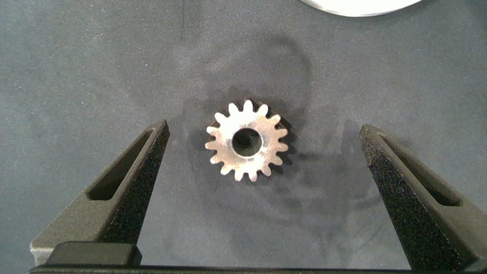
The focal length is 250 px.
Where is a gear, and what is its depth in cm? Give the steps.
Position in the image: (237, 151)
Edges: (245, 172), (249, 99)
Apparent size = √((249 - 245)² + (172 - 99)²) = 73 px
True size ≈ 3.6 cm
Depth = focal length · true size / apparent size = 250 · 3.6 / 73 = 12.3 cm
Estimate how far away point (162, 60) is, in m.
0.140
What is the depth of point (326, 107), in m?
0.149
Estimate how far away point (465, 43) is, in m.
0.143
